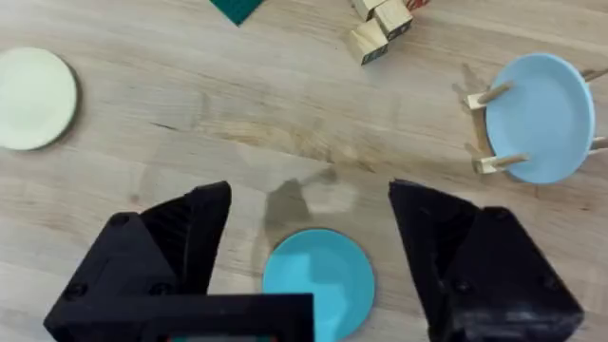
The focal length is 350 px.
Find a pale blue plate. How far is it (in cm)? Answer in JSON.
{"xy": [537, 116], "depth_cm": 30.3}
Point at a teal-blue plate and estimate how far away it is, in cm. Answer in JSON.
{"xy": [318, 275], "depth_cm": 36.0}
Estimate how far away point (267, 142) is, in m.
0.38
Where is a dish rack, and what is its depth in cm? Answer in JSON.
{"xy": [489, 95], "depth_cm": 33.9}
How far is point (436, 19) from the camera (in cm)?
38.4
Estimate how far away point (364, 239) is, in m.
0.37
